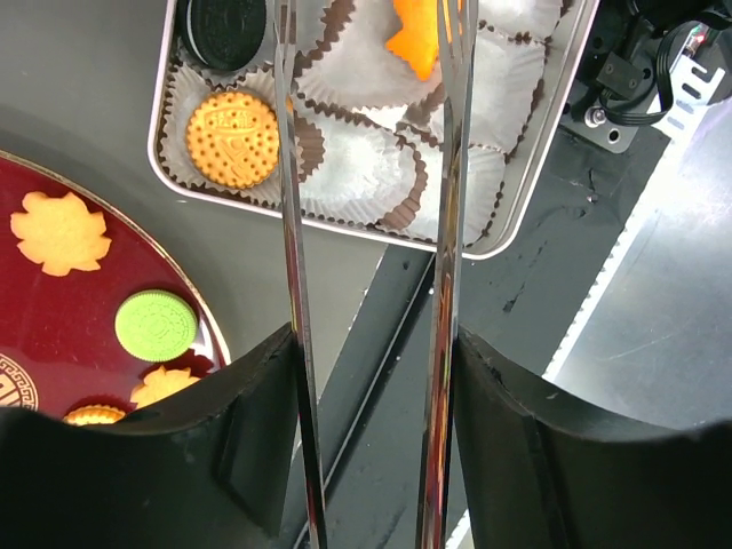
[request] Hit the orange flower cookie near (60,235) sideways toward the nearest side edge of the frame. Which way is that, left or right?
[reply] left
[request] Would a line sliding down from the top of the photo reach the black cookie near (222,31) before the orange flower cookie near (60,235)?
[reply] yes
[request] If you cropped inward from the left edge of this photo, which would be cut off first, the black cookie near (222,31) or the orange flower cookie near (60,235)?
[reply] the orange flower cookie
[request] After mirroring the image top-to-bottom, which would appear higher, the black cookie near (222,31) or the orange flower cookie near (60,235)?
[reply] the orange flower cookie
